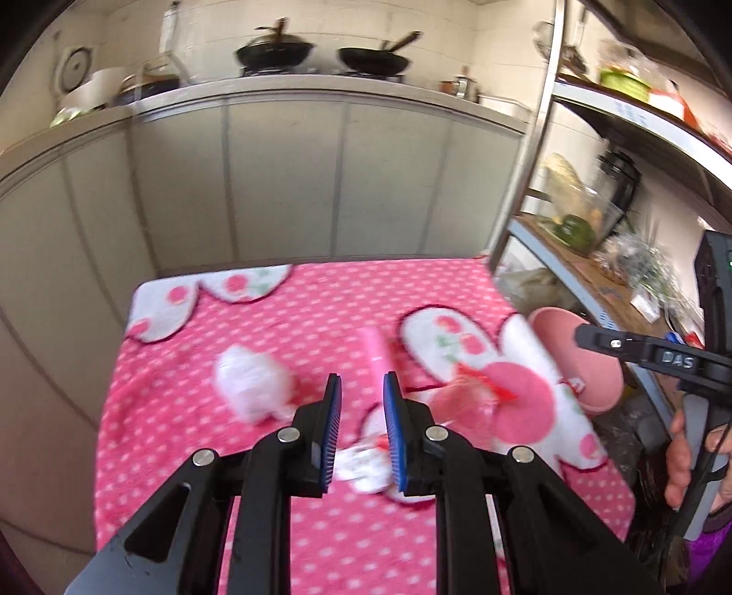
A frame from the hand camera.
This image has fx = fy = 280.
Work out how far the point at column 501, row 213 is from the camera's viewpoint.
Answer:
About 1.168m.
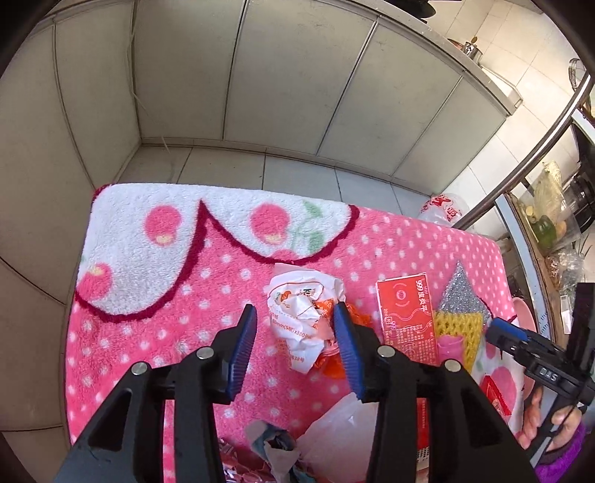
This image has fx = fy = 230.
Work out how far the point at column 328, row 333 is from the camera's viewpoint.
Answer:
About 0.110m.
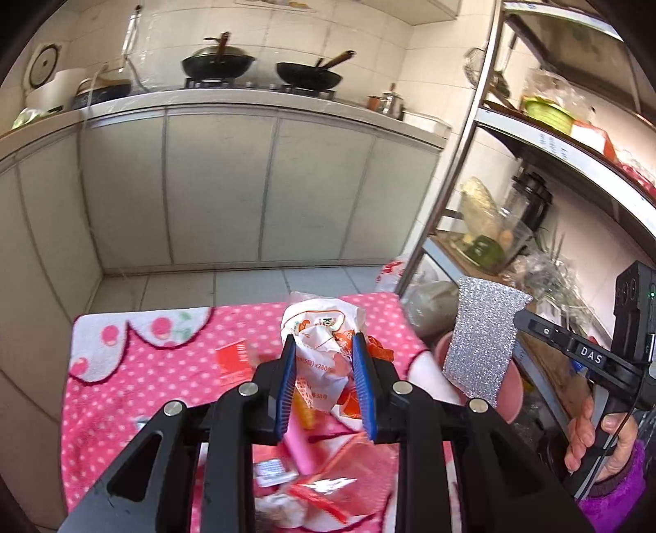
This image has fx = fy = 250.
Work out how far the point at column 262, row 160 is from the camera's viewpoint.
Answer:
About 0.823m.
